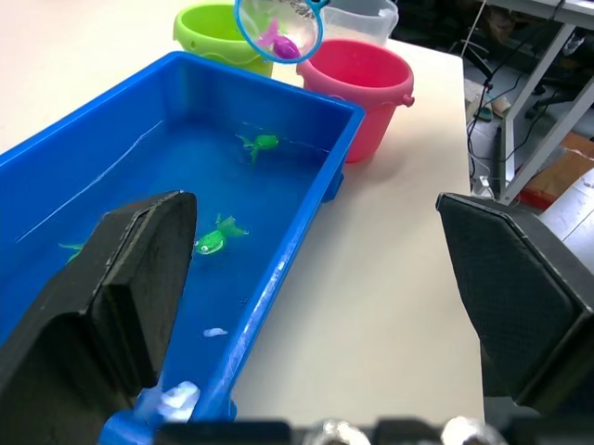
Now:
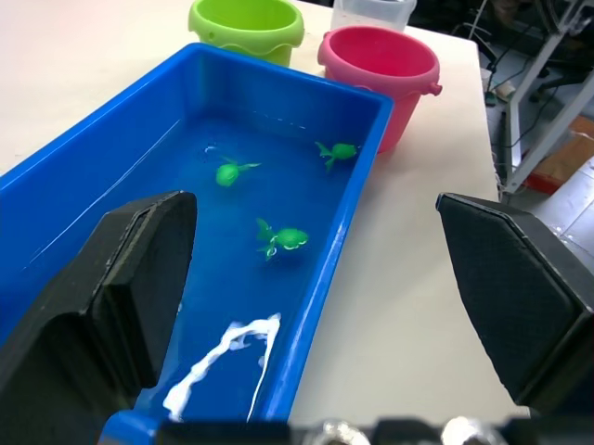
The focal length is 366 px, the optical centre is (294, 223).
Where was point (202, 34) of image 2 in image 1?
[185, 43]
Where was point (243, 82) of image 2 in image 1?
[222, 89]
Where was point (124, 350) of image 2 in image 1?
on the gripper
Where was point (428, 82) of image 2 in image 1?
[401, 93]
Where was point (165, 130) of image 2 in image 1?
[144, 133]
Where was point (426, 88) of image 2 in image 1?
[399, 99]
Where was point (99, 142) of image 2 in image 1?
[74, 141]
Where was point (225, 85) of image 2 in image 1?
[206, 92]
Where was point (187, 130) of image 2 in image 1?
[168, 134]
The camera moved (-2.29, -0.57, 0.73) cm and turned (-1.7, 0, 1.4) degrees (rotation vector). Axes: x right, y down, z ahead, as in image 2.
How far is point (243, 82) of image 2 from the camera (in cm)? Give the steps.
In image 1: (222, 89)
Lens distortion: small
With the camera's turn undone = (222, 89) rotated by (1.7, 0, -1.4) degrees = (218, 78)
Parallax in x = 218 − 243 = -25 px
Pixels from centre = 218 − 294 = -76 px
Depth = (focal length × move right − pixels from centre × move ahead) / parallax = (366 × (-2.29) − (-76) × 0.73) / (-25) = (-838.14 − (-55.48)) / (-25) = -782.66 / (-25) = 31.3 cm
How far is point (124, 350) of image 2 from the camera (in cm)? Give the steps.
In image 1: it moves with the camera, so can't triangulate
Depth by eye ≈ 6.1 cm
